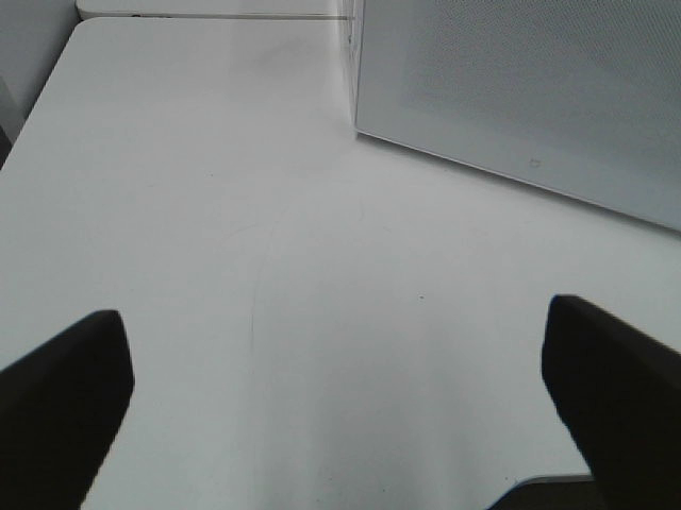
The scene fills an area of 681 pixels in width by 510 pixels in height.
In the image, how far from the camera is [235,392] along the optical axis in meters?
0.36

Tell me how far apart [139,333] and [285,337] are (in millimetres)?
108

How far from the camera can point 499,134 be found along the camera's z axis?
0.46m

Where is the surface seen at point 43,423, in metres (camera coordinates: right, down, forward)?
(-0.049, 0.032, 0.088)

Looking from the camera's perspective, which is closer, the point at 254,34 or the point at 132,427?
the point at 132,427

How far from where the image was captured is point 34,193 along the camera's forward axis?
48.1 cm

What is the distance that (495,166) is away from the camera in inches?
19.35

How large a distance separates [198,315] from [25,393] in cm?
32.7

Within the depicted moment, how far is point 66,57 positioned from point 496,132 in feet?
1.64

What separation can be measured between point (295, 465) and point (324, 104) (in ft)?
1.24

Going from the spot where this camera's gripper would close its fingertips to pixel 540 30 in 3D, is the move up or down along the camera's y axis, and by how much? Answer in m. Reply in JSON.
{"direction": "up", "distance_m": 0.176}

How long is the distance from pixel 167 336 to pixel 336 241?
156mm

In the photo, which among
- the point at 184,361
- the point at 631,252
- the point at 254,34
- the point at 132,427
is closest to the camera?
the point at 132,427

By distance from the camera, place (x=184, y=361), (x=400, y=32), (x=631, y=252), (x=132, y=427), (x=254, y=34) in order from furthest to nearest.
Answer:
(x=254, y=34)
(x=631, y=252)
(x=400, y=32)
(x=184, y=361)
(x=132, y=427)

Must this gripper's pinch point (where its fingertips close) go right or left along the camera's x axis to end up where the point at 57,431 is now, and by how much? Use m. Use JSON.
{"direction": "left", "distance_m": 0.049}

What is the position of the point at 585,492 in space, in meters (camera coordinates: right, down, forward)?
(0.154, 0.163, 0.331)

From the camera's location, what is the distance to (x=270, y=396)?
0.36m

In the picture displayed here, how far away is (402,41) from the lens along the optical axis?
42.4 cm

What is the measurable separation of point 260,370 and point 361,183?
0.21 meters

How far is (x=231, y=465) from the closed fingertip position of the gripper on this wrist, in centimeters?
25.1

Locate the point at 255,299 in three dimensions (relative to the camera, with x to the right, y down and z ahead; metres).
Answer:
(-0.065, 0.053, 0.414)

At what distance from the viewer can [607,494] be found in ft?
0.33

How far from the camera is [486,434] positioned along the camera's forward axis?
0.35 metres

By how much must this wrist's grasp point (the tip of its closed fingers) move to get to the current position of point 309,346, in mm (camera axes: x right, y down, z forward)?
(-22, 53, 267)

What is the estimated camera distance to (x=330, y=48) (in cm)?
65.1

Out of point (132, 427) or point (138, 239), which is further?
point (138, 239)

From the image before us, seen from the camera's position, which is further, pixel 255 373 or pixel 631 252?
pixel 631 252
